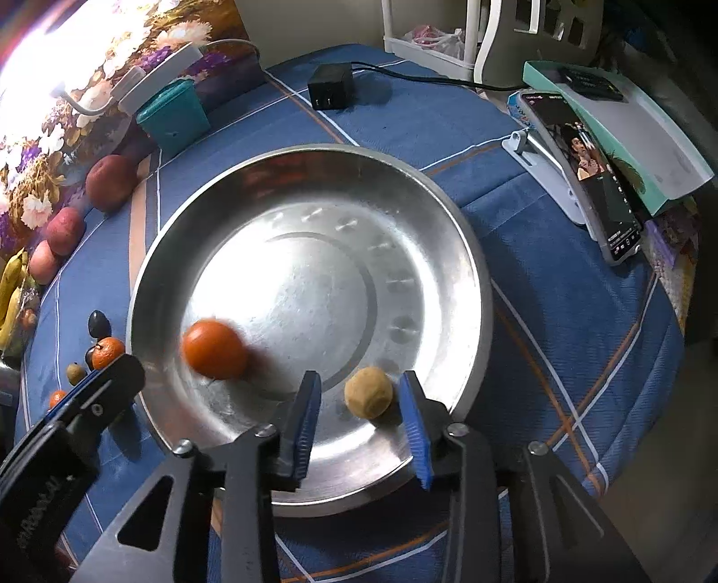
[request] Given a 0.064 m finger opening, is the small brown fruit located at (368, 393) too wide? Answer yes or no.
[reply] no
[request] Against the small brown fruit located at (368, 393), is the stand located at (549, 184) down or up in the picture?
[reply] up
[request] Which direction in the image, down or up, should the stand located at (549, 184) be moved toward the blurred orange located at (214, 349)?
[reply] down
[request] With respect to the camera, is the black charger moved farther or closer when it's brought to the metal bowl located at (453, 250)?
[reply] closer
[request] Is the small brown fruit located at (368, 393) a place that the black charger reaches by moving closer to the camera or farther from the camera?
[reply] closer
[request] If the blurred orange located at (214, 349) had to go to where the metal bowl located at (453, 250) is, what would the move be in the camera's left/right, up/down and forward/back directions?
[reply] 0.136 m right, 0.056 m up, 0.008 m forward
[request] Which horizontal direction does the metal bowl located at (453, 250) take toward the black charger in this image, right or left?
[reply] left
